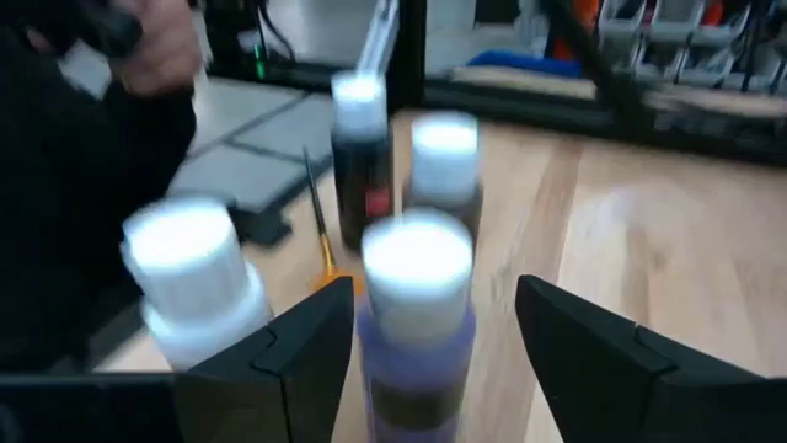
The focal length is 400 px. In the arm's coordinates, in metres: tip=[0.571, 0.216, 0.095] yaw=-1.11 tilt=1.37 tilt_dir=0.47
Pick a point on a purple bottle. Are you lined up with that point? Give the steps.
Purple bottle: pixel (416, 332)
Going straight down, the gripper lands at: (433, 290)
Error right in the image ≈ -0.006 m
Error up in the image ≈ -0.015 m
Image right, in the arm's axes = (cos(yaw), sin(yaw)) = (cos(-1.11), sin(-1.11)) = (0.445, -0.896)
Image up, in the arm's axes = (-sin(yaw), cos(yaw)) = (0.896, 0.445)
Move = error right × image right + error up × image up = -0.006 × (0.445, -0.896) + (-0.015) × (0.896, 0.445) = (-0.016, -0.001) m
Goal = tip + move = (0.571, 0.216) + (-0.016, -0.001) = (0.555, 0.215) m
Length of the move = √((-0.016)² + (-0.001)²) = 0.016 m
Lined up (within 0.02 m)? 0.016 < 0.02, so yes
